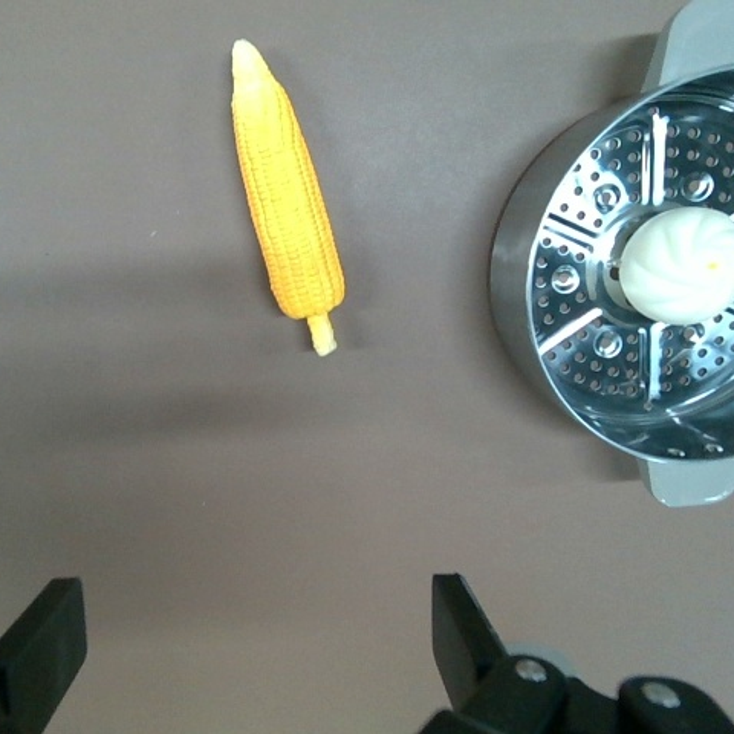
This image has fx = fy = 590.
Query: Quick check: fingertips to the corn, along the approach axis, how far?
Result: 9.0 inches
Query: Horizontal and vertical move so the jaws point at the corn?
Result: right by 0.2 inches, up by 5.4 inches
